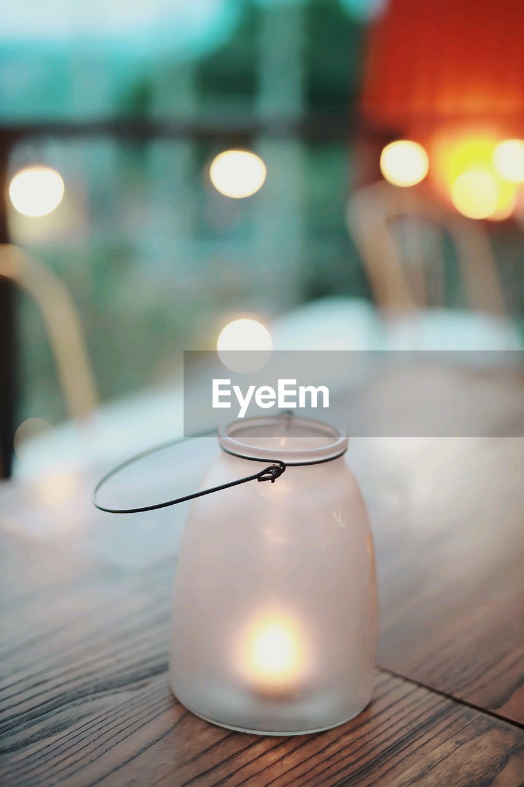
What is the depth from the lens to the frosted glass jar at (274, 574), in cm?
40.6
